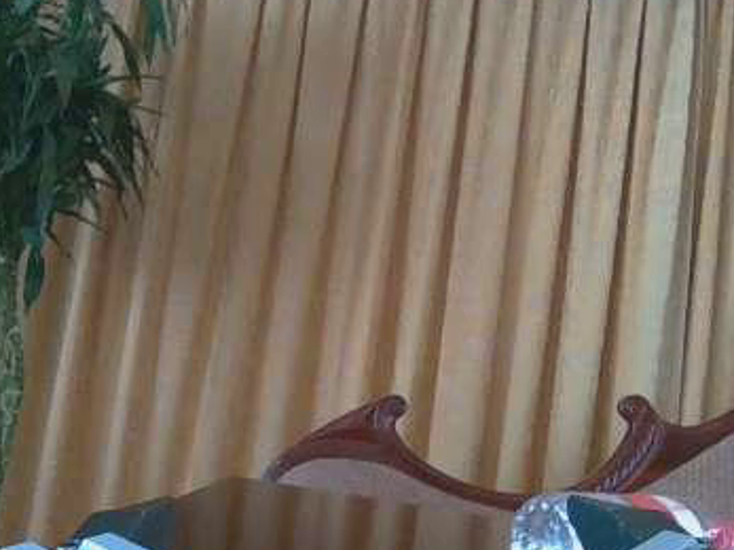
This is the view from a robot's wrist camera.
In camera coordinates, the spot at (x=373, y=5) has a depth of 263.5 centimetres.
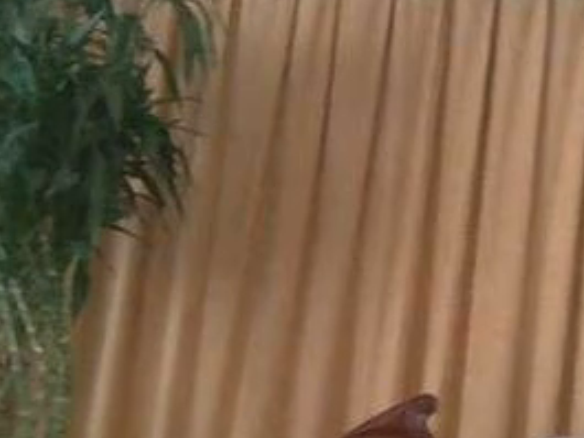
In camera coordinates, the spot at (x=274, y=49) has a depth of 295.7 centimetres.
